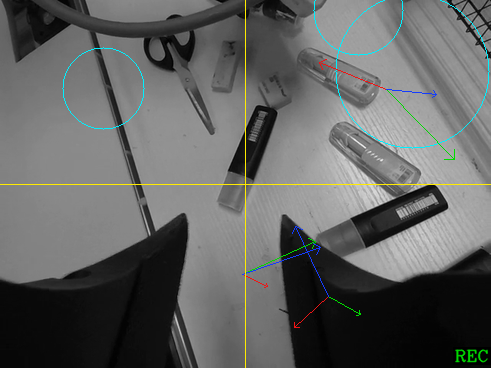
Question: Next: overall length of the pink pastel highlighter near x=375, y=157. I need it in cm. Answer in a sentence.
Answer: I'd guess 8.5 centimeters.

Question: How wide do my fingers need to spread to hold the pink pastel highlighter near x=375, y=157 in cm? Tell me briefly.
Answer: About 2.7 centimeters.

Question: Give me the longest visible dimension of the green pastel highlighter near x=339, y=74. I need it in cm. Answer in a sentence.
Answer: I make the green pastel highlighter near x=339, y=74 about 8.7 centimeters.

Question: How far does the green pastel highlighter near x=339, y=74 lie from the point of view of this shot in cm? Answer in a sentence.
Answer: I'd say 27.8 centimeters.

